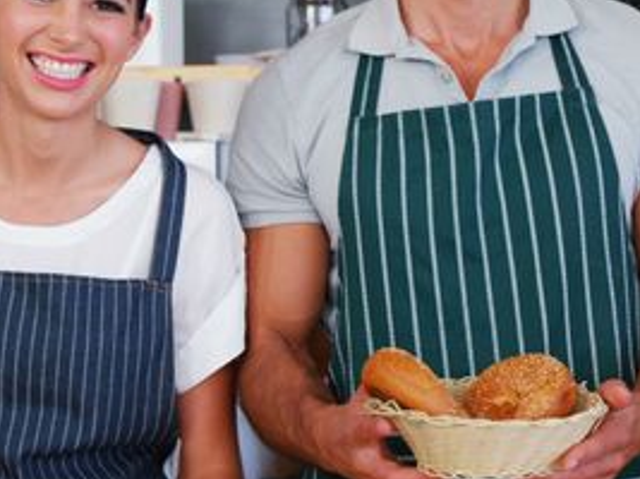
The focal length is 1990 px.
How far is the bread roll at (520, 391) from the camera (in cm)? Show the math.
Endpoints: (460, 396), (580, 393)
True size ≈ 10.9 cm
Apparent size = sqrt((580 - 460)^2 + (396 - 393)^2) = 120 px
Distance = focal length * true size / apparent size = 1990 * 10.9 / 120 = 180.8 cm
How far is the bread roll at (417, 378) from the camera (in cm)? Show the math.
Endpoints: (361, 375), (463, 409)
True size ≈ 10.0 cm
Apparent size = sqrt((463 - 361)^2 + (409 - 375)^2) = 108 px
Distance = focal length * true size / apparent size = 1990 * 10.0 / 108 = 184.3 cm
